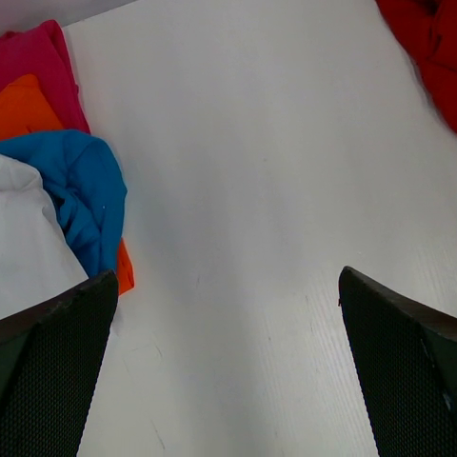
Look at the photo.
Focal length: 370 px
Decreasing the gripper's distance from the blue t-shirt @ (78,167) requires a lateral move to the left.
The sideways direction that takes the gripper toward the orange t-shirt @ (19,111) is left.
